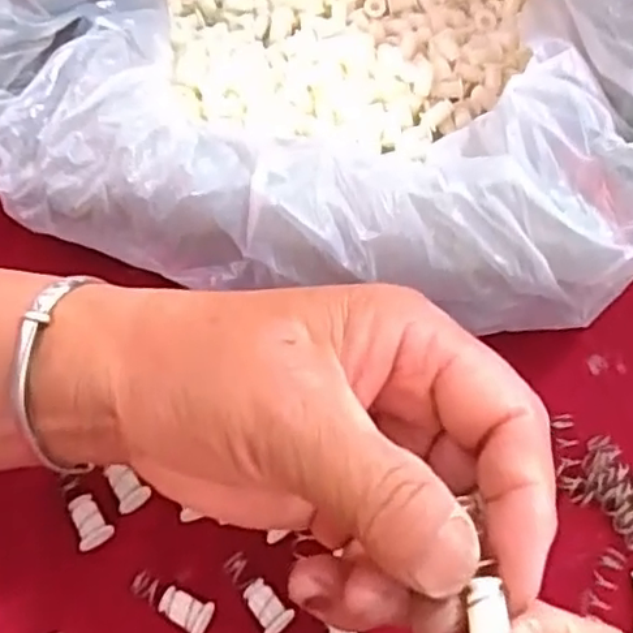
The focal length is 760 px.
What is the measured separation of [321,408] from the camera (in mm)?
181

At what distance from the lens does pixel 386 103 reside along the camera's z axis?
1.147 ft

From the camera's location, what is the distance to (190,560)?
280 millimetres

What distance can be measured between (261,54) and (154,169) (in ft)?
0.414

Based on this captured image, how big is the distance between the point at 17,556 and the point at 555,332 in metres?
0.213

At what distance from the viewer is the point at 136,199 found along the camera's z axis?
281 millimetres

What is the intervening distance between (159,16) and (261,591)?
0.244 meters

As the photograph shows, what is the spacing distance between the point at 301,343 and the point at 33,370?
78 mm

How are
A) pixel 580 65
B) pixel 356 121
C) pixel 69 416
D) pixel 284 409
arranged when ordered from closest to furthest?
1. pixel 284 409
2. pixel 69 416
3. pixel 580 65
4. pixel 356 121

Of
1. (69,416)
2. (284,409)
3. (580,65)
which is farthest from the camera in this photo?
(580,65)

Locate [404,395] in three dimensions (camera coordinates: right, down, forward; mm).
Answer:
(22, 19, 199)

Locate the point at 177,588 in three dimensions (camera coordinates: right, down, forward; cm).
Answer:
(-4.4, 8.5, 27.1)

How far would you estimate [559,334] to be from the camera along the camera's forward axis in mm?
316

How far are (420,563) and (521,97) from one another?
17.7cm

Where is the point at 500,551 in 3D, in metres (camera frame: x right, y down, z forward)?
(0.041, 0.050, 0.180)

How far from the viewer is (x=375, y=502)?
0.176 meters

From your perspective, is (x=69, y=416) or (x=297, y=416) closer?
(x=297, y=416)

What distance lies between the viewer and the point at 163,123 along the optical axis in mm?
292

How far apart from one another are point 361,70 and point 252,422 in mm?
233

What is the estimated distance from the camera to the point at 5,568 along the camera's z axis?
0.913 ft

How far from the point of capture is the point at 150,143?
0.287 metres

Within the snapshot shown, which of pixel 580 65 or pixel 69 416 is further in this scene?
pixel 580 65

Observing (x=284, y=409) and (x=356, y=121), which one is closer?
(x=284, y=409)
